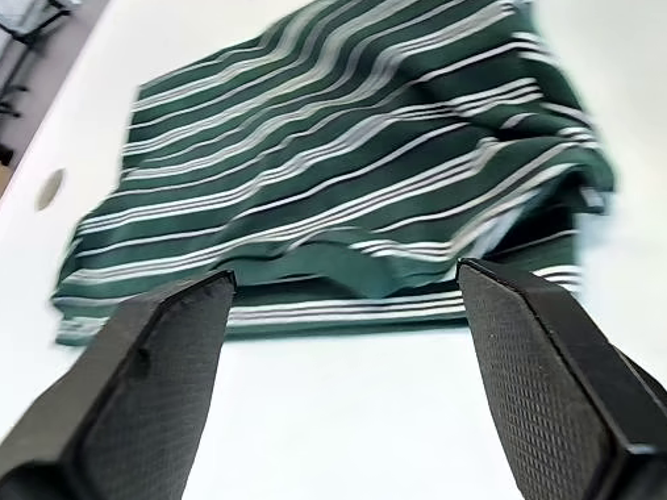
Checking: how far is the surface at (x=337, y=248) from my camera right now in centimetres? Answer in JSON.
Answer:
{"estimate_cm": 20}
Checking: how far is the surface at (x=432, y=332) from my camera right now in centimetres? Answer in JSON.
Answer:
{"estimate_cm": 18}
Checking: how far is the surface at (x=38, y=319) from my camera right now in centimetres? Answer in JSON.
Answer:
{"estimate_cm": 34}
